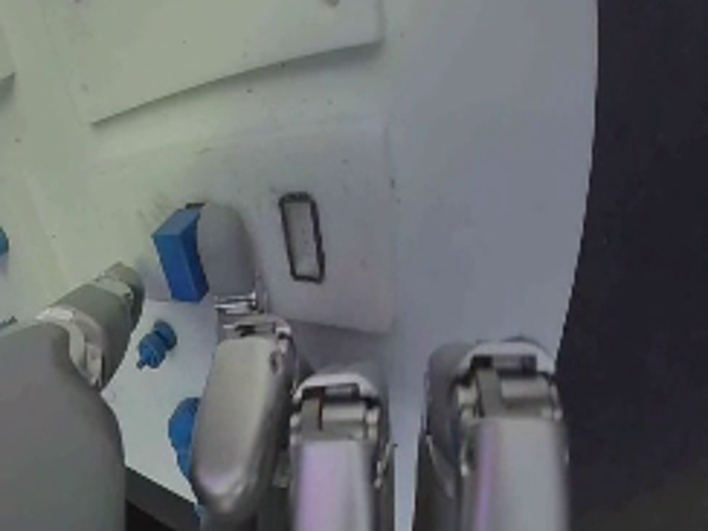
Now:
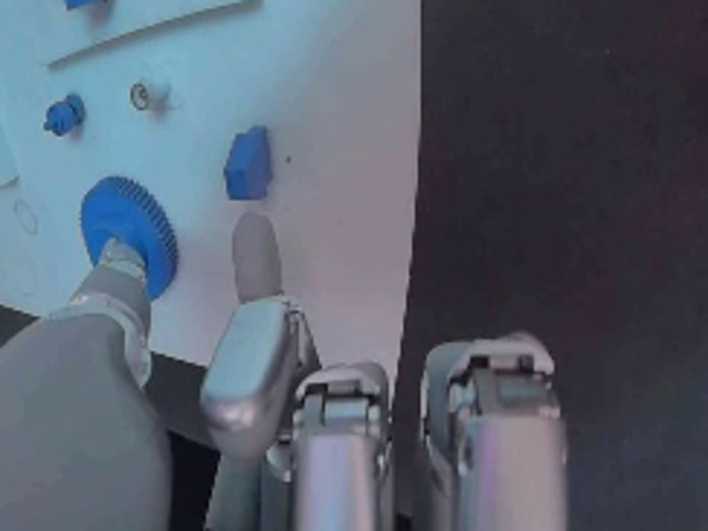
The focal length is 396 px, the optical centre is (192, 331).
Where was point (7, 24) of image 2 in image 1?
[87, 239]
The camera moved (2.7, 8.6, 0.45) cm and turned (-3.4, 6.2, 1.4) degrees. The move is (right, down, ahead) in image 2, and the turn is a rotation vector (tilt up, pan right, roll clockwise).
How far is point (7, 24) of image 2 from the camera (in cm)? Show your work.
Same point in image 1: (87, 239)
Lens distortion: too large to triangulate
Depth ≈ 17.3 cm
